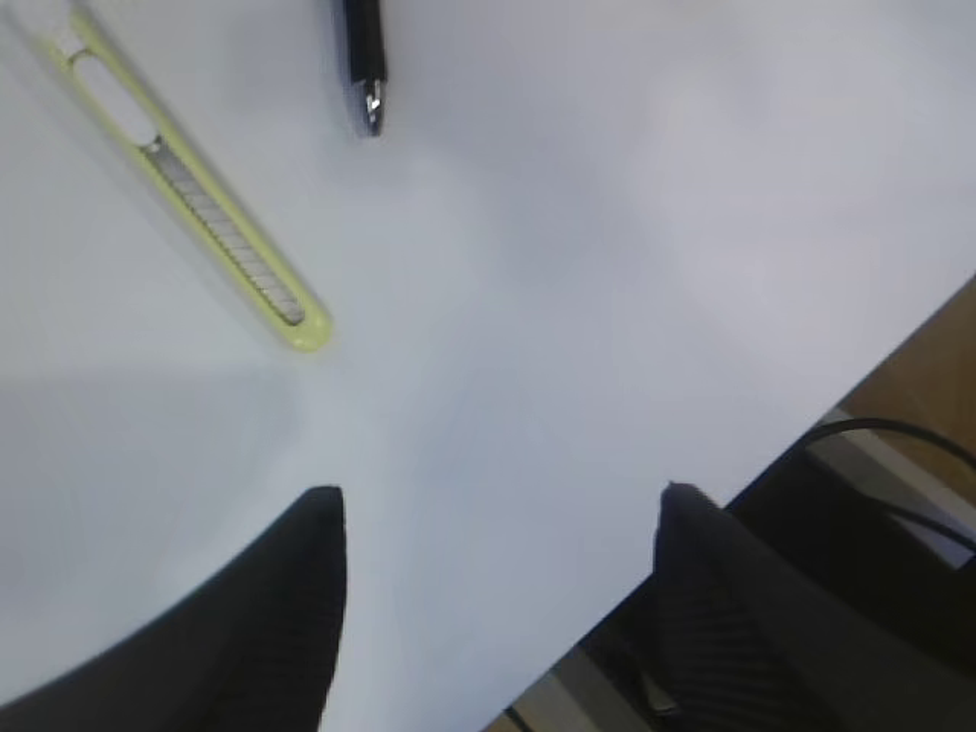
Am I to the right of the pen at (363, 29), meaning I should slide left?
Answer:
Yes
How far ahead of the fingertips is the pen at (363, 29), measured along the gripper's pointing direction?
Answer:
14.7 cm
Estimate the vertical offset, in the gripper's frame, from the end-effector axis to the pen at (363, 29).
Answer:
Up by 7.9 cm
